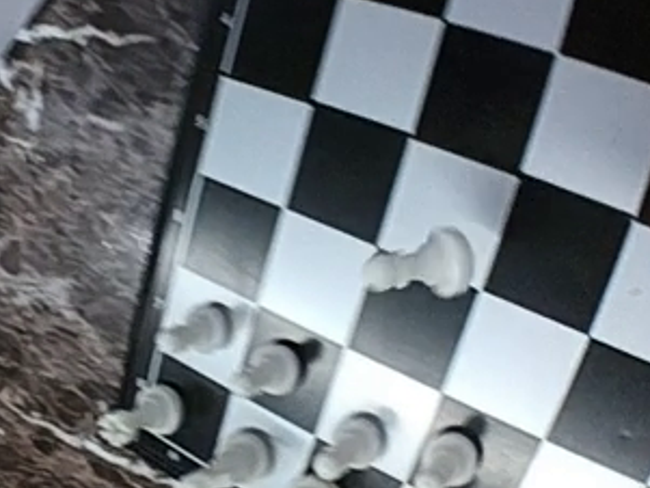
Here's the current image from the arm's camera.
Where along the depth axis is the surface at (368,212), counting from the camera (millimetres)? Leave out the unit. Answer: 206
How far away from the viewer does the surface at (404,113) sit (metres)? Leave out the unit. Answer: 0.197
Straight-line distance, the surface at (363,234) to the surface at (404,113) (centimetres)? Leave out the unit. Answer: 3.6
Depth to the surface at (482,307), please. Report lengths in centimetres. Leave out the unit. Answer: 19.4
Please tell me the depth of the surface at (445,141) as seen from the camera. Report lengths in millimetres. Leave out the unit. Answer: 193
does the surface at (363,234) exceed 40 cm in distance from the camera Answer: no
